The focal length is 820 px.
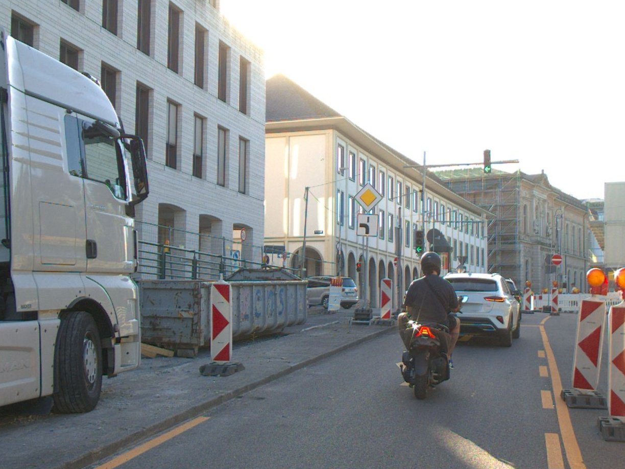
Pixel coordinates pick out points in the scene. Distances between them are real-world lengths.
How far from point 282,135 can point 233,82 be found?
16.5m

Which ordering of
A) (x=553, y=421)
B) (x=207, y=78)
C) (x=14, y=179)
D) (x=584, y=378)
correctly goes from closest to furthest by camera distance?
1. (x=14, y=179)
2. (x=553, y=421)
3. (x=584, y=378)
4. (x=207, y=78)

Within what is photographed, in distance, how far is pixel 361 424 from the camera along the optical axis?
26.4 feet

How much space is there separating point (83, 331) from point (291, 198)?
1834 inches

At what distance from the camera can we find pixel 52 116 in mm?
7963

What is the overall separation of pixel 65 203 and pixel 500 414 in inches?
194

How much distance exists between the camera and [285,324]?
1917 centimetres

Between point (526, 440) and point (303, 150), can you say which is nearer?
point (526, 440)

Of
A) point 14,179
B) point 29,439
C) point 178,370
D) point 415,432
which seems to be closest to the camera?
point 29,439

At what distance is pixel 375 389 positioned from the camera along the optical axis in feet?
34.5

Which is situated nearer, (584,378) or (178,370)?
(584,378)

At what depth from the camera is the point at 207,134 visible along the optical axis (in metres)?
35.9

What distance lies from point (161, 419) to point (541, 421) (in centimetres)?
380

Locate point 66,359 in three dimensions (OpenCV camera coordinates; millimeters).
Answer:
(-2324, 1129, 7742)

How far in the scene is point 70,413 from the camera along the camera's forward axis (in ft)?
26.4

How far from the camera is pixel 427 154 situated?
3182 cm

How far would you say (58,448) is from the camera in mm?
6366

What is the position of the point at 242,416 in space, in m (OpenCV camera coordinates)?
(-0.72, 1.78, 8.39)

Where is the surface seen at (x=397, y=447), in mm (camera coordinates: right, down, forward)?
(732, 1744, 7051)

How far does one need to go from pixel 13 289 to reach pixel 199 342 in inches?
271

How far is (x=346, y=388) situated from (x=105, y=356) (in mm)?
3274

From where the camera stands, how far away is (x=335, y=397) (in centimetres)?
976

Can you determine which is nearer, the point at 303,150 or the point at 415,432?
the point at 415,432
